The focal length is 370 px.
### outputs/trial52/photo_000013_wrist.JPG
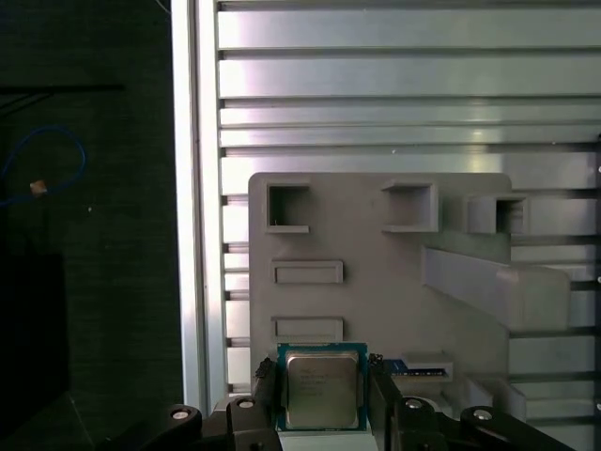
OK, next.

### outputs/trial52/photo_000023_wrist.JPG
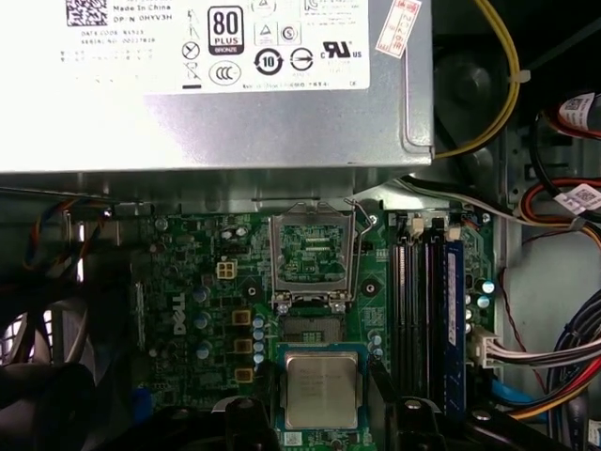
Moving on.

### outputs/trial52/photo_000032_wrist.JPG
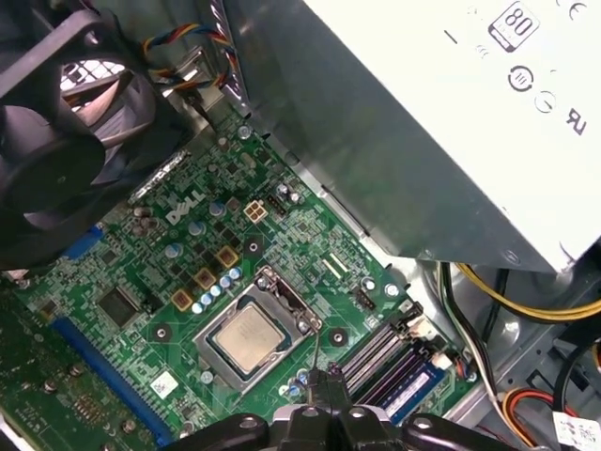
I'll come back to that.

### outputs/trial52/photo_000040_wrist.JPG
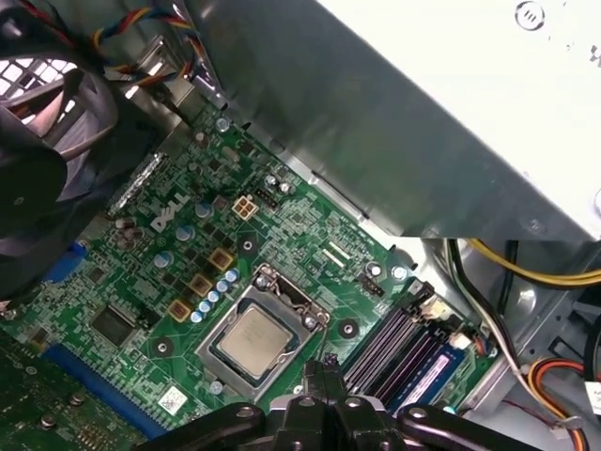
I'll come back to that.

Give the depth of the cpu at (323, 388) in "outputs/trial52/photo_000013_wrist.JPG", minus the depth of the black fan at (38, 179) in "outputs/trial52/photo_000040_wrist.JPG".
3.4 centimeters.

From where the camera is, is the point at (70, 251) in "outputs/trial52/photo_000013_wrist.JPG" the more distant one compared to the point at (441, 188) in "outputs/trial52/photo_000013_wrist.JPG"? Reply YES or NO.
YES.

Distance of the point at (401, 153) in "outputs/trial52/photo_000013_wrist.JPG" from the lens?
31.1 centimeters.

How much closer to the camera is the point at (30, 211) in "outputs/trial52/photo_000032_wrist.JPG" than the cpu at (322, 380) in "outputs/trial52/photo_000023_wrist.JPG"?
2.0 centimeters.

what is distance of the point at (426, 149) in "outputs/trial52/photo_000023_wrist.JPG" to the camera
9.4 centimeters.

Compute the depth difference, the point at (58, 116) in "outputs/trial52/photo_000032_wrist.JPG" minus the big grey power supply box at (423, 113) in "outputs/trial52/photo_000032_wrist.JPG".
2.8 centimeters.

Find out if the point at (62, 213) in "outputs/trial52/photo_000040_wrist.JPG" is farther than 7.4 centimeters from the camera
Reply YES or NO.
YES.

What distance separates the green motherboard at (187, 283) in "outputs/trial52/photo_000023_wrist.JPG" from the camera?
23.5 centimeters.

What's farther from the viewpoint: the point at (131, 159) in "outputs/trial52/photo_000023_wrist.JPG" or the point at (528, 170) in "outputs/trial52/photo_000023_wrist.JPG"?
The point at (528, 170) in "outputs/trial52/photo_000023_wrist.JPG".

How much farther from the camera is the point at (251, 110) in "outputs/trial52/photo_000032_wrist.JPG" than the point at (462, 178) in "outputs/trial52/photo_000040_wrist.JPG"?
14.3 centimeters.

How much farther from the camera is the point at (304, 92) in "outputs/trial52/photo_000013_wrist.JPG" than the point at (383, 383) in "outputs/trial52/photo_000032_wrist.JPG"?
8.7 centimeters.

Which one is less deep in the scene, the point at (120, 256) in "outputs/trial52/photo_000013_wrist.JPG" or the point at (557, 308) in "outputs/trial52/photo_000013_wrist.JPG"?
The point at (557, 308) in "outputs/trial52/photo_000013_wrist.JPG".

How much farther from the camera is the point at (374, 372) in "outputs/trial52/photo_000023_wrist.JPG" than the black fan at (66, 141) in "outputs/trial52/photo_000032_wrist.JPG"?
2.2 centimeters.

